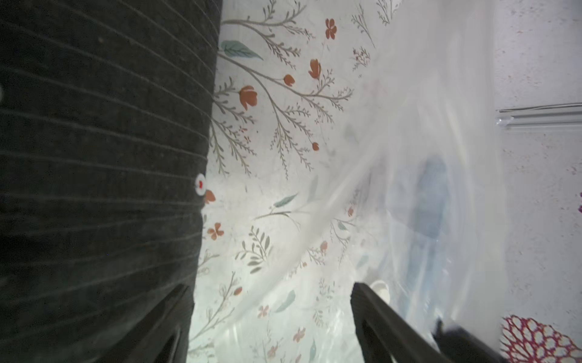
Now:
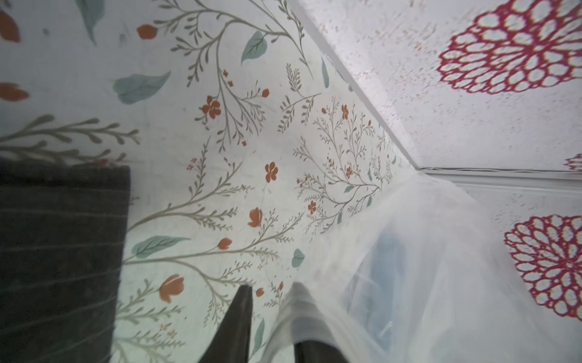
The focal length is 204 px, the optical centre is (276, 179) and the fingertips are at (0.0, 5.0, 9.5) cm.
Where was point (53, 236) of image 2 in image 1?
out of view
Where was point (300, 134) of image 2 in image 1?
[358, 1]
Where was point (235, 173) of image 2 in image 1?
[300, 14]
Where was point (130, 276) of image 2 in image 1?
[220, 68]
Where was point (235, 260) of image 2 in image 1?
[296, 102]
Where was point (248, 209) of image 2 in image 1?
[309, 57]
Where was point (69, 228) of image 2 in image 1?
out of view
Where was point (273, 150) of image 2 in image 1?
[333, 6]
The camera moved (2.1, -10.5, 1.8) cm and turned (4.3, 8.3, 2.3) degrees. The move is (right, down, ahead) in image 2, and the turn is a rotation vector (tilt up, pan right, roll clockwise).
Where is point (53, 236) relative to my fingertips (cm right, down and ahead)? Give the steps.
Same point in image 1: out of view, so can't triangulate
Depth by eye ≈ 8.5 cm
Right of the camera = (x - centre x) · depth / focal length = (53 - 276) · 8.5 / 204 = -9.3 cm
Down from the camera = (y - centre y) · depth / focal length = (236 - 179) · 8.5 / 204 = 2.4 cm
From the fingertips = (right, down, depth) - fingertips = (-9.3, 2.4, 8.5) - (0.0, 5.0, 9.5) = (-9.3, -2.6, -1.0) cm
Would the fingertips close on that exact spot? no
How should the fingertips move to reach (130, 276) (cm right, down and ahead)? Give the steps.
Same point in image 1: (220, 68)
Lens distortion: small
Without the rotation = (220, 68) rotated by (-4.3, -8.3, -2.3) degrees = (185, 85)
Parallax in y = 85 - 276 = -191 px
Pixels from centre = 85 - 179 = -94 px
Depth = (focal length · move down - pixels from centre · move ahead) / parallax = (204 · (-10.5) - (-94) · 1.8) / (-191) = (-2142 - (-169.2)) / (-191) = -1972.8 / (-191) = 10.3 cm
Right of the camera ≈ -7.4 cm
Down from the camera ≈ 4.6 cm
From the fingertips = (right, down, depth) - fingertips = (-7.4, 4.6, 10.3) - (0.0, 5.0, 9.5) = (-7.4, -0.4, 0.8) cm
Would the fingertips close on that exact spot? no
